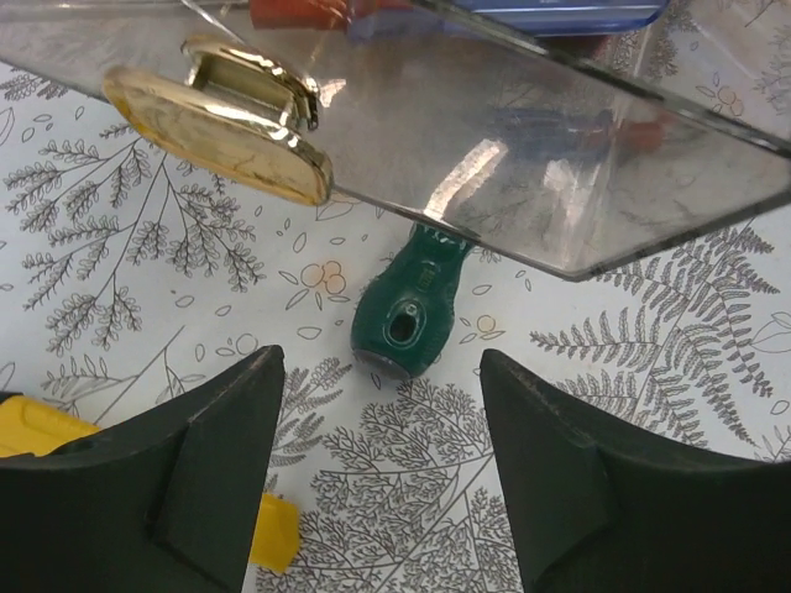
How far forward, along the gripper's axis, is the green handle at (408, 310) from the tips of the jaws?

1.9cm

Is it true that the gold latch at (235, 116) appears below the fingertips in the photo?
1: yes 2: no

2

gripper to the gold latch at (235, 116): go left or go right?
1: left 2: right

1

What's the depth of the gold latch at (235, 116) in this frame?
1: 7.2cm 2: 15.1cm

1

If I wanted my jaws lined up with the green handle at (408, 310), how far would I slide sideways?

Right 0.9cm

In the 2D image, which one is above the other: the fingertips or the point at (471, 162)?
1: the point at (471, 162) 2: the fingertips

1

